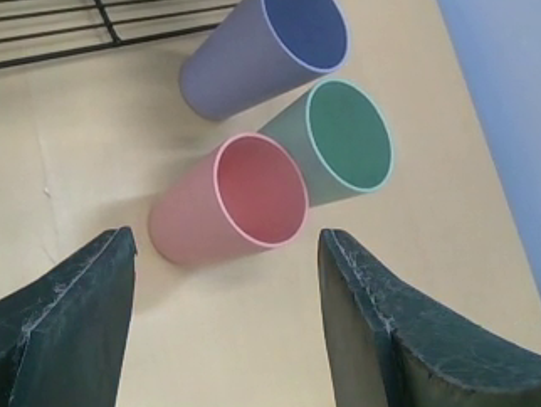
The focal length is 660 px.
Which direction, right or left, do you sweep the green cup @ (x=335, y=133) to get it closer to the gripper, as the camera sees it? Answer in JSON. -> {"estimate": "left"}
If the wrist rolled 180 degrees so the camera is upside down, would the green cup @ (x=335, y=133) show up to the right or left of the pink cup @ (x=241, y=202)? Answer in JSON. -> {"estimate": "left"}
